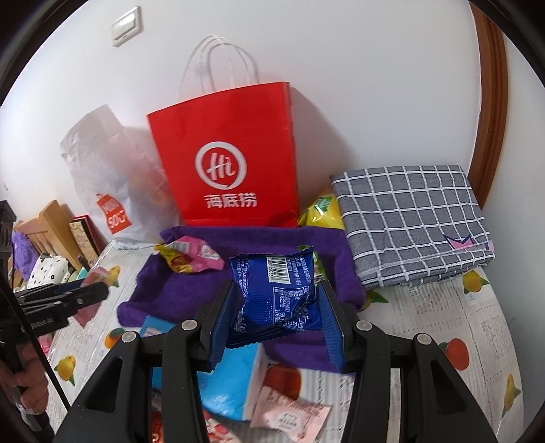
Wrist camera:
<question>From the camera, how far is the surface at (207, 127)? Use inches. Return JSON.</question>
<answer>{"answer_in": 10.6}</answer>
<question>Which is at less depth: the surface at (424, 277) or the blue snack packet located at (276, 296)? Return JSON.</question>
<answer>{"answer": "blue snack packet located at (276, 296)"}</answer>
<question>Tell me if the surface at (184, 209) is beyond 8 in from the camera. Return JSON.</question>
<answer>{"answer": true}</answer>
<question>Taking depth into account, what's the distance between the surface at (207, 127) and the blue snack packet located at (276, 296)? Use inches. Return JSON.</question>
<answer>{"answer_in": 10.6}</answer>
<question>Straight-line distance, the surface at (424, 277) to the surface at (382, 164)? Use inches. Return JSON.</question>
<answer>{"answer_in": 9.7}</answer>
<question>the depth at the surface at (382, 164)? Use inches. Return JSON.</question>
<answer>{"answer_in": 15.2}</answer>
<question>What's the range from the camera to the surface at (442, 213)? Use inches. Return JSON.</question>
<answer>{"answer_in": 12.6}</answer>
<question>Estimate depth: the surface at (347, 166). Use inches. Return JSON.</question>
<answer>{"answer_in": 15.8}</answer>
